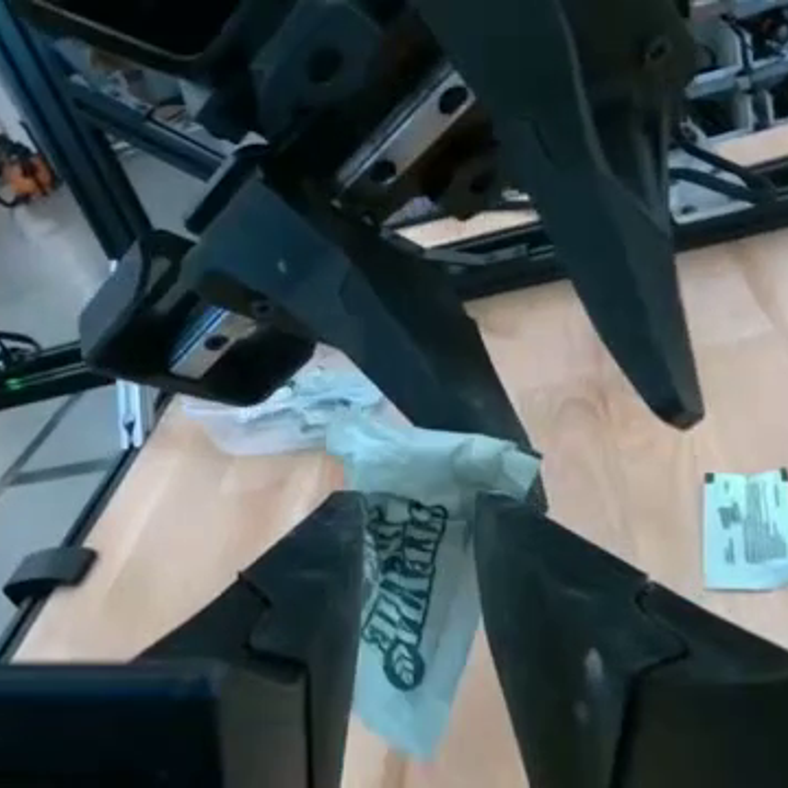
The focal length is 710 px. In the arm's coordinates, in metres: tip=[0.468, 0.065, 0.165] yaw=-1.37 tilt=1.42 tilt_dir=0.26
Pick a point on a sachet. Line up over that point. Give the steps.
Sachet: at (406, 581)
Spot straight below the gripper: (447, 597)
Gap right in the image ≈ -0.005 m
Gap up in the image ≈ 0.000 m
Image right, in the arm's axes = (cos(yaw), sin(yaw)) = (cos(-1.37), sin(-1.37)) = (0.199, -0.980)
Image up, in the arm's axes = (-sin(yaw), cos(yaw)) = (0.980, 0.199)
Move = gap right * image right + gap up * image up = -0.005 * (0.199, -0.980) + 0.000 * (0.980, 0.199) = (-0.001, 0.005) m
Goal = tip + move = (0.468, 0.065) + (-0.001, 0.005) = (0.467, 0.070) m
Length of the move = sqrt((-0.001)^2 + 0.005^2) = 0.005 m
Lined up before the move (within 0.02 m)? 0.005 < 0.02, so yes
